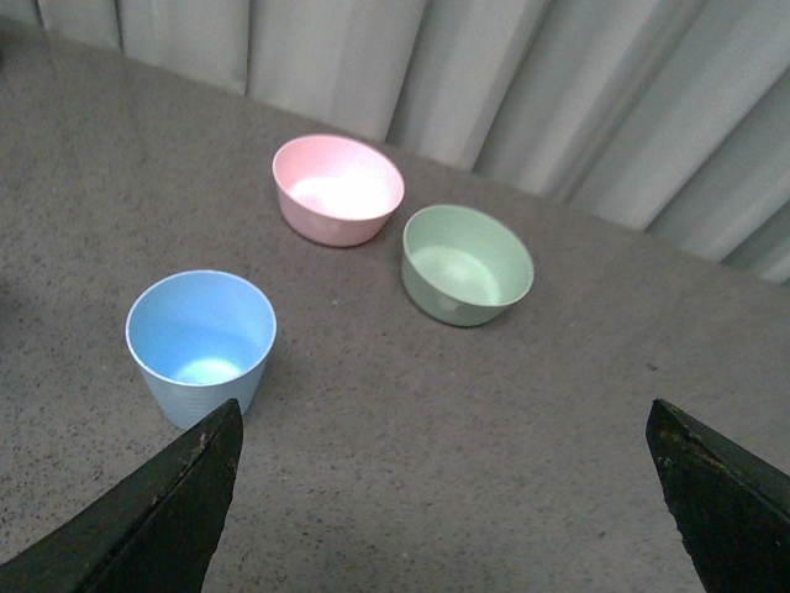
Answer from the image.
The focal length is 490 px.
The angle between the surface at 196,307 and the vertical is 7 degrees.
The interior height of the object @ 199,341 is 3 inches.
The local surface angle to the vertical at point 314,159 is 24 degrees.
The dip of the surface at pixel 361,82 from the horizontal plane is 86 degrees.
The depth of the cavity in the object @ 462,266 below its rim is 2 inches.
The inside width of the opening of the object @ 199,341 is 3 inches.
